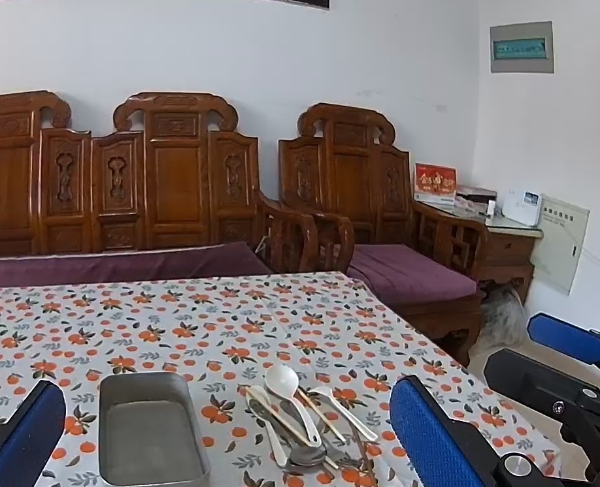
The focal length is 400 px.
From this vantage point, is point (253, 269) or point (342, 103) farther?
point (342, 103)

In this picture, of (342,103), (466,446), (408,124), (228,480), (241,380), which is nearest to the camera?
(466,446)

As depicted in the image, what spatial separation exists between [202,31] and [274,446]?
64.69 inches

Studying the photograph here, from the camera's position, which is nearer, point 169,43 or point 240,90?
point 169,43

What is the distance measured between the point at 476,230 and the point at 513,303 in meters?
0.60

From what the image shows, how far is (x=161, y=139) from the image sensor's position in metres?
1.55

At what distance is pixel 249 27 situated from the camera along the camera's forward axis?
5.302 feet

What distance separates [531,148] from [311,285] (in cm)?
161.6

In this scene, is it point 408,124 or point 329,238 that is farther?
point 408,124

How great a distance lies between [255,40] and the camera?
164.4cm

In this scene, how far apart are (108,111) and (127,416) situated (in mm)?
1394

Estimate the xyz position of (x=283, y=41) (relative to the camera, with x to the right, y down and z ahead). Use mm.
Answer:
(-41, -933, 1694)

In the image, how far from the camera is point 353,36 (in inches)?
71.37

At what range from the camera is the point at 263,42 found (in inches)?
65.34

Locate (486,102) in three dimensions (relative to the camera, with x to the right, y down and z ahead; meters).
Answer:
(1.151, -0.847, 2.138)

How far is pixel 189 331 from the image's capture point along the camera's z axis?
75.0 centimetres

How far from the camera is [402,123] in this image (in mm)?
2040

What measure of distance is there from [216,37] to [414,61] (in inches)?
41.78

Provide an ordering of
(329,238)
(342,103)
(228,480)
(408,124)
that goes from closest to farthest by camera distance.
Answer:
(228,480), (329,238), (342,103), (408,124)

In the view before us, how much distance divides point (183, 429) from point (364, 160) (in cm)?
163.9

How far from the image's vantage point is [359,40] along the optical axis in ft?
6.00

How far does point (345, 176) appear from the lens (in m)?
1.88

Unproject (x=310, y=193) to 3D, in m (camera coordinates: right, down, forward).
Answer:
(0.049, -0.227, 1.829)
